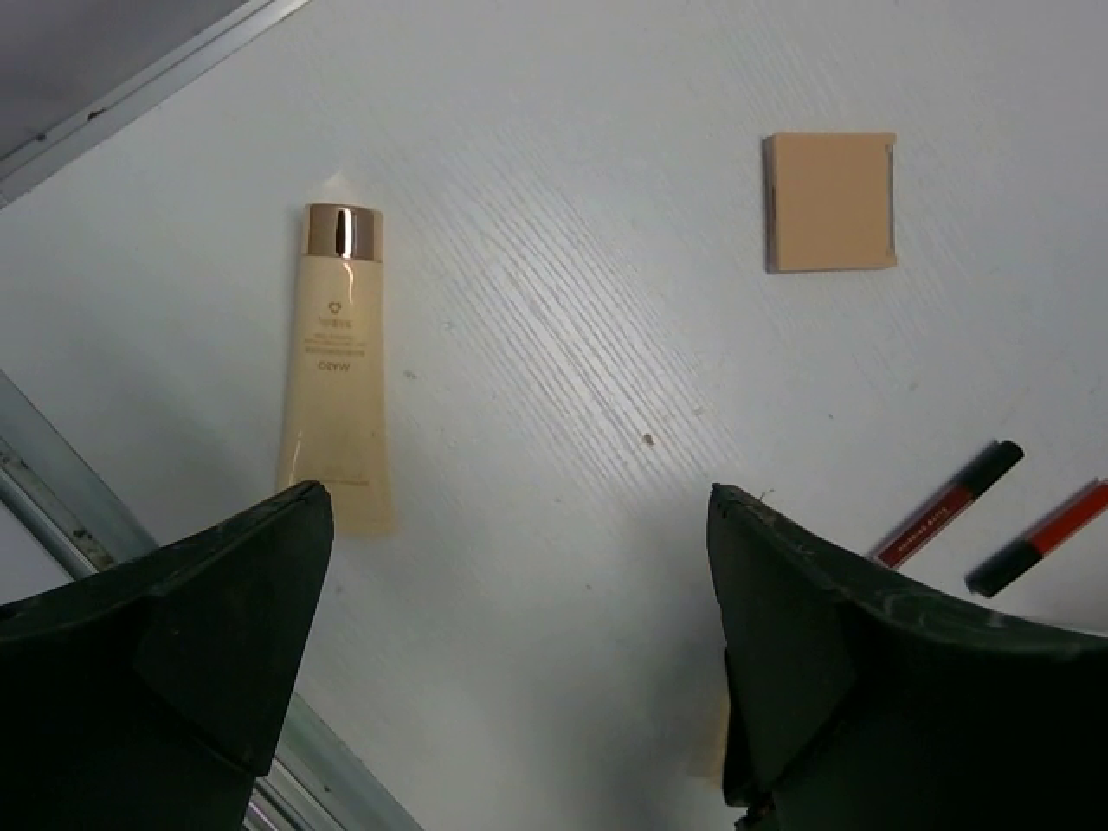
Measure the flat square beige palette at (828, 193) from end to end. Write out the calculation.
Actual span ≈ 6.7 cm
Edges: (828, 133), (830, 270)
Span in the image = √((830 - 828)² + (270 - 133)²) = 137 px
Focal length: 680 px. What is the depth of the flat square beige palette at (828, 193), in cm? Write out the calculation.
Distance from the camera = focal length · actual span / span in the image = 680 · 6.7 / 137 = 33.3 cm
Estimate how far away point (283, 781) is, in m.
0.32
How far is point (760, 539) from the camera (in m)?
0.11
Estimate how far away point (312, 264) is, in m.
0.28
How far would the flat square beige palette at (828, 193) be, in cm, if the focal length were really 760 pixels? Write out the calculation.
Distance from the camera = focal length · actual span / span in the image = 760 · 6.7 / 137 = 37.2 cm
